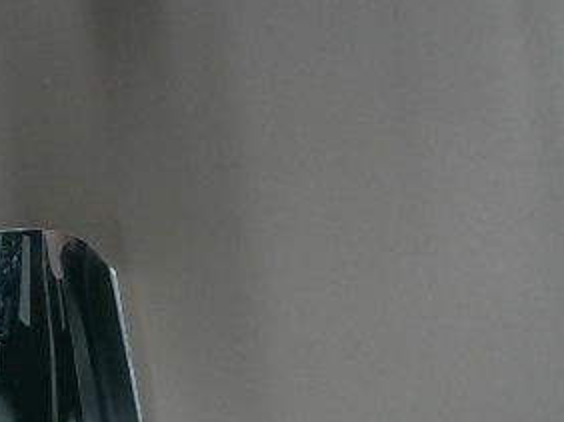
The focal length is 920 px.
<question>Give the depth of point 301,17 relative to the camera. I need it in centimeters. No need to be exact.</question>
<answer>33 cm.</answer>
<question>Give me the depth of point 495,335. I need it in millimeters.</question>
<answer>331 mm.</answer>
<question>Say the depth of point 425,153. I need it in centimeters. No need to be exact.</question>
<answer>33 cm.</answer>
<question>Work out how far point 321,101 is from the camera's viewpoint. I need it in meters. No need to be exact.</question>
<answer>0.33 m.</answer>
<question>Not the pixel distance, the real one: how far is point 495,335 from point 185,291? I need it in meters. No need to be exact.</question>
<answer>0.11 m.</answer>
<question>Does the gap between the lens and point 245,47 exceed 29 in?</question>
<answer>Nope.</answer>
